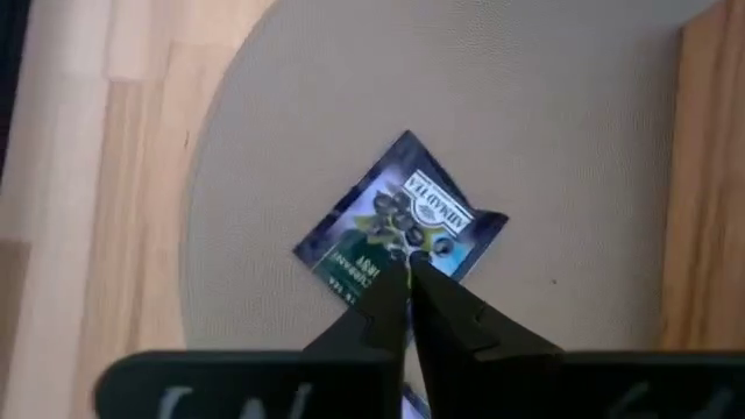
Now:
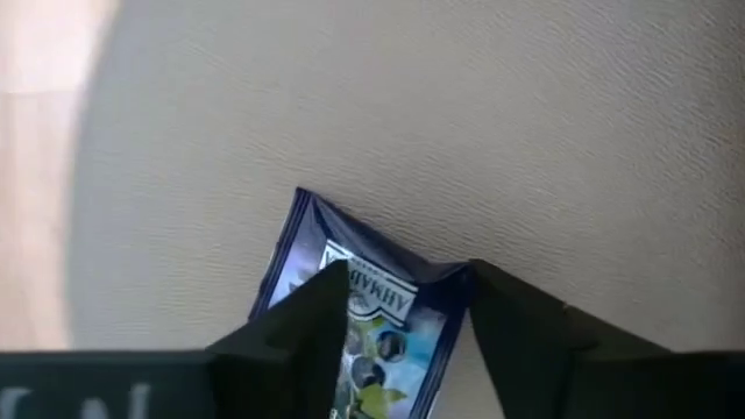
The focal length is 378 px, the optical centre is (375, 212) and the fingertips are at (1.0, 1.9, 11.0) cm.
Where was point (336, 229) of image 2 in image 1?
[425, 165]
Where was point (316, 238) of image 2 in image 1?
[408, 165]
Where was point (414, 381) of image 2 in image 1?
[448, 270]
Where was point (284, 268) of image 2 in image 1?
[376, 180]
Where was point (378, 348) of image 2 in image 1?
[434, 246]
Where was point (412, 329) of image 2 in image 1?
[459, 241]
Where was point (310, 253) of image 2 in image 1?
[400, 175]
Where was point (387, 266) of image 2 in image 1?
[456, 198]
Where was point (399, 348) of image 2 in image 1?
[448, 249]
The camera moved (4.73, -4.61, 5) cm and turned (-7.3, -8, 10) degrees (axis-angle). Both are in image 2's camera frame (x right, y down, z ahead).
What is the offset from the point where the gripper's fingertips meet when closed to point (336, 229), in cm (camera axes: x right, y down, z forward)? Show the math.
Match in image 1: (425, 165)
Lens distortion: small
Without the rotation = (425, 165) rotated by (7.3, 8, -10) degrees = (468, 100)
Disparity in x = 468 - 336 = 132 px
Pixels from centre = 468 - 375 = 93 px
Depth = (focal length * move right - pixels from centre * move ahead) / disparity = (378 * 4.73 - 93 * 5) / 132 = (1787.94 - 465) / 132 = 1322.94 / 132 = 10.0 cm
Right of the camera = (x - centre x) * depth / focal length = (336 - 375) * 10.0 / 378 = -1.0 cm
Down from the camera = (y - centre y) * depth / focal length = (229 - 212) * 10.0 / 378 = 0.4 cm
From the fingertips = (right, down, depth) - fingertips = (-1.0, 0.4, 10.0) - (1.0, 1.9, 11.0) = (-2.0, -1.5, -1.0) cm
If I closed now, would that point be between the fingertips? maybe
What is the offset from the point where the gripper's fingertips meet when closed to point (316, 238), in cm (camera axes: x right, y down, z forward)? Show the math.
Match in image 1: (408, 165)
Lens distortion: small
Without the rotation = (408, 165) rotated by (7.3, 8, -10) degrees = (450, 104)
Disparity in x = 450 - 316 = 134 px
Pixels from centre = 450 - 375 = 75 px
Depth = (focal length * move right - pixels from centre * move ahead) / disparity = (378 * 4.73 - 75 * 5) / 134 = (1787.94 - 375) / 134 = 1412.94 / 134 = 10.5 cm
Right of the camera = (x - centre x) * depth / focal length = (316 - 375) * 10.5 / 378 = -1.6 cm
Down from the camera = (y - centre y) * depth / focal length = (238 - 212) * 10.5 / 378 = 0.7 cm
From the fingertips = (right, down, depth) - fingertips = (-1.6, 0.7, 10.5) - (1.0, 1.9, 11.0) = (-2.6, -1.2, -0.5) cm
If I closed now, would that point be between the fingertips? maybe
